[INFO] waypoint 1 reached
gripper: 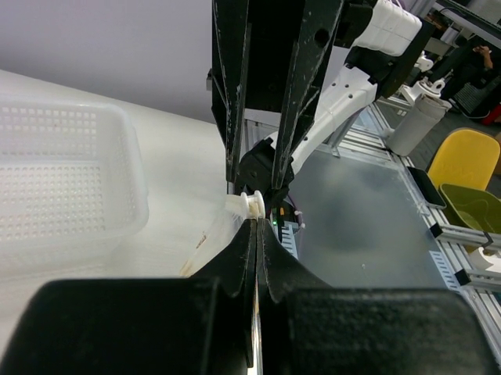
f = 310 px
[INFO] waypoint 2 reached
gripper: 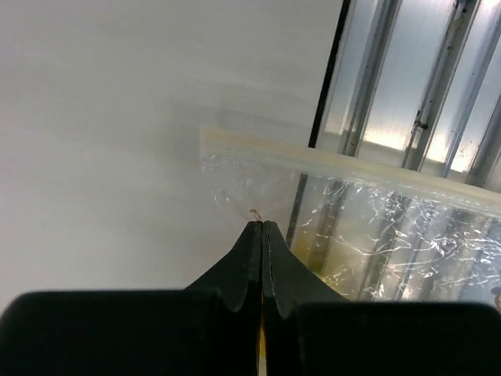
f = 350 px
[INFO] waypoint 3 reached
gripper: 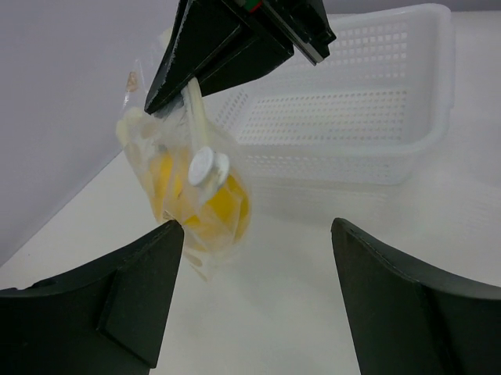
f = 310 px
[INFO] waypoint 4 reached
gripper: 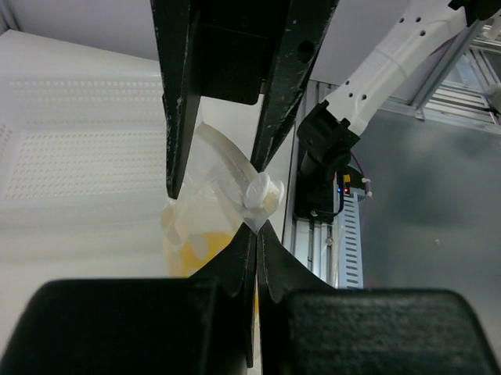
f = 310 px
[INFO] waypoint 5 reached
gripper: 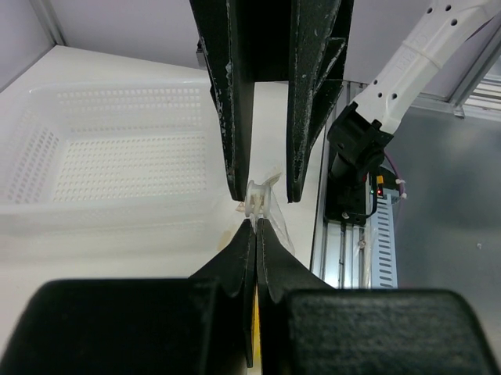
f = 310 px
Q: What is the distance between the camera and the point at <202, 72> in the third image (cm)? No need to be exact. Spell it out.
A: Sixteen centimetres.
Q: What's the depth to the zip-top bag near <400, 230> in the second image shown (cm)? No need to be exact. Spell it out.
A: Seventeen centimetres.
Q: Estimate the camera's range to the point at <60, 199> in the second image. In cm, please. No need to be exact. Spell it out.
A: Twenty centimetres.
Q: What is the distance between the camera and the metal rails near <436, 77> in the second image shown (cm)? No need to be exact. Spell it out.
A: Fifteen centimetres.
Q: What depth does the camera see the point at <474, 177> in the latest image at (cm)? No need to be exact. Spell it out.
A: Fifty-nine centimetres.
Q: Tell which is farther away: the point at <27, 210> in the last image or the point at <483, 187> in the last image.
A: The point at <483, 187> in the last image.
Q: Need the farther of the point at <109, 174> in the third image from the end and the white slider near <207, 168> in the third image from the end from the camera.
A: The point at <109, 174> in the third image from the end.
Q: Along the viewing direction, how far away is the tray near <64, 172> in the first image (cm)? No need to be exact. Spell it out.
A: Fifty centimetres.
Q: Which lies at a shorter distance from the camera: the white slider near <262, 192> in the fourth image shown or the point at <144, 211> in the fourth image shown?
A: The white slider near <262, 192> in the fourth image shown.
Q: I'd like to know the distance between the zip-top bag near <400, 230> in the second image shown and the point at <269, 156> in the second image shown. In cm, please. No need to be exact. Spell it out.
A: Seven centimetres.
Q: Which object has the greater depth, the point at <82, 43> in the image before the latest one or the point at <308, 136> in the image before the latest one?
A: The point at <82, 43> in the image before the latest one.
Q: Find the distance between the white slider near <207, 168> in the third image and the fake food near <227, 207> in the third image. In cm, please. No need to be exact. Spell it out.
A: Six centimetres.
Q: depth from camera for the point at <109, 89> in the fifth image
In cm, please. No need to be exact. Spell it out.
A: Fifty-four centimetres.
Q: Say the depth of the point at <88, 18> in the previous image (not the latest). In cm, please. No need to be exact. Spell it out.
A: Seventy-one centimetres.
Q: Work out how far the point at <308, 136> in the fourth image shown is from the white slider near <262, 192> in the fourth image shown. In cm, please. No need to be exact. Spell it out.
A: Thirty-six centimetres.
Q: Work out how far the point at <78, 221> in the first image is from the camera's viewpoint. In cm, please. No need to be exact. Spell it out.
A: Forty-six centimetres.
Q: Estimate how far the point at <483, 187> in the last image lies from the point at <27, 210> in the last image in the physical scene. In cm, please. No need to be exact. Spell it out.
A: Seventy-five centimetres.
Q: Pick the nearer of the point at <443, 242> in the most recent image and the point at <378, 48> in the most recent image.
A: The point at <443, 242> in the most recent image.
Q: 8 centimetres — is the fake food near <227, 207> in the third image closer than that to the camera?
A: No.
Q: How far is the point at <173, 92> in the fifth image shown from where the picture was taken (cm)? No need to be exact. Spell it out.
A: Fifty-six centimetres.
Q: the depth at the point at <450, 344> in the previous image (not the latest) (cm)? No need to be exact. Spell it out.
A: Three centimetres.
